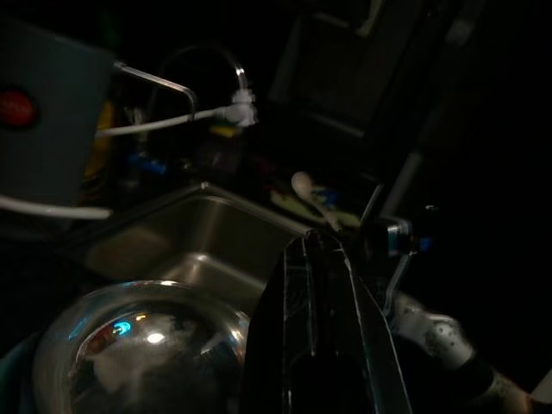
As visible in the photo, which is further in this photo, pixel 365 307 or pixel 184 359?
pixel 184 359

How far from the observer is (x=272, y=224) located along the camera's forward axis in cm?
68.5

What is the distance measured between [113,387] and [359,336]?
21.9cm

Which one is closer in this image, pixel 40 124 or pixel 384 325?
pixel 384 325

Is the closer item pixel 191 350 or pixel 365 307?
pixel 365 307

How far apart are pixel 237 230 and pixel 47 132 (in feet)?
1.265

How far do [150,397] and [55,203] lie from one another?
0.964ft

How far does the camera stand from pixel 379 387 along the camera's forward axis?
61mm

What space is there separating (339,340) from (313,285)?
0.015m

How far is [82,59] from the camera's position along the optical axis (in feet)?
1.251

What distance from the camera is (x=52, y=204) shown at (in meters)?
0.416

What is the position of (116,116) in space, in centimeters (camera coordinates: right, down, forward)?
(-26.2, -14.4, 56.5)

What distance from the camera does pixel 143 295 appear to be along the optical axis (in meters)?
0.280

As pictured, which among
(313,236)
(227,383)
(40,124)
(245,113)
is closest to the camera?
(313,236)

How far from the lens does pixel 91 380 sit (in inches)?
8.72

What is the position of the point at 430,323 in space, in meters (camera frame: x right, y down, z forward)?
(0.195, 0.152, 0.449)

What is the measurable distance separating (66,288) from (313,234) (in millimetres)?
367

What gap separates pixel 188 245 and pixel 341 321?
2.159ft

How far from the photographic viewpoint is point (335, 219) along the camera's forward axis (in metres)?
0.941

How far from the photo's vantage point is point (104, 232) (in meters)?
0.494

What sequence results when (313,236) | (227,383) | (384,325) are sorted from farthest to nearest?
(227,383), (313,236), (384,325)

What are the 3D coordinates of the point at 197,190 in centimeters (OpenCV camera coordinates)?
(-15.8, -3.0, 68.3)

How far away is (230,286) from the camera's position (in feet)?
2.170
